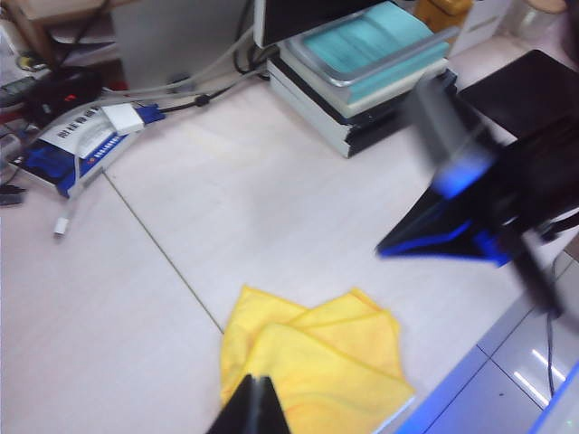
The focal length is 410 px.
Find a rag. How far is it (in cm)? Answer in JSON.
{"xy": [311, 367], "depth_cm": 46.2}
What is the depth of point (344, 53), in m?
0.668
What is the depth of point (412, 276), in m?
0.560
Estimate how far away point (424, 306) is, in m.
0.535
